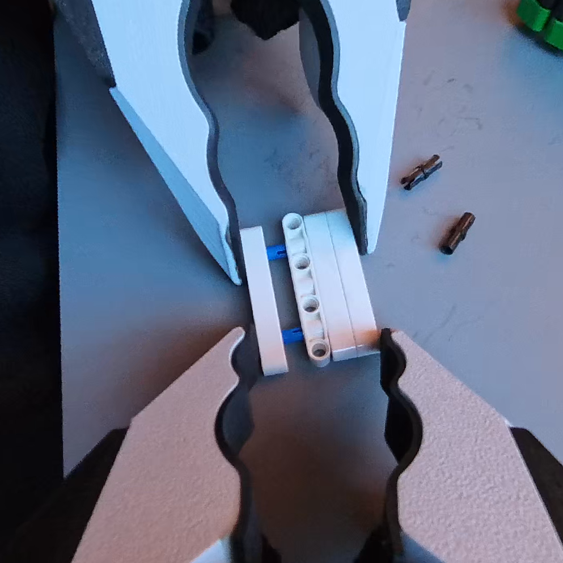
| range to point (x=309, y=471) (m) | 0.134 |
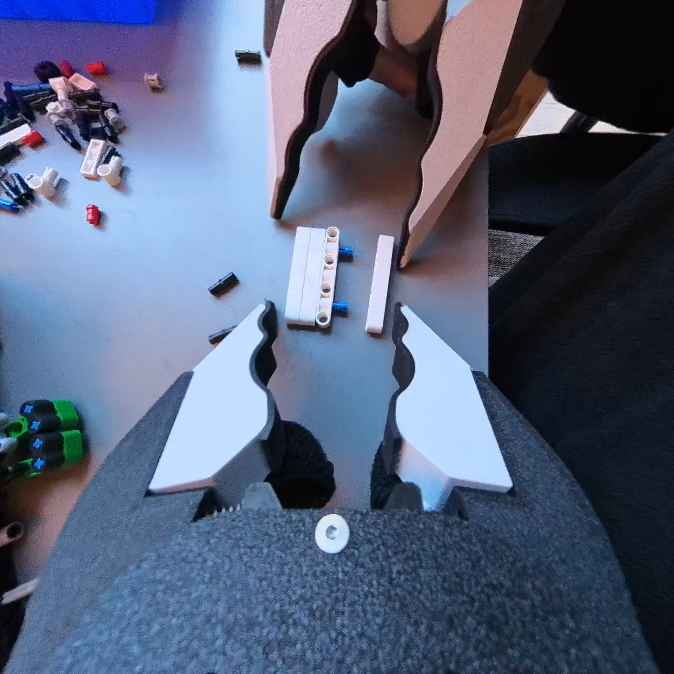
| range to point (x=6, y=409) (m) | 0.140 |
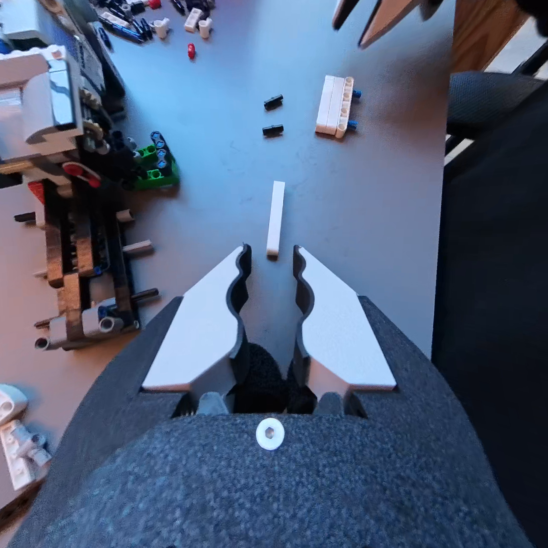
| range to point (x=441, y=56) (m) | 0.212 |
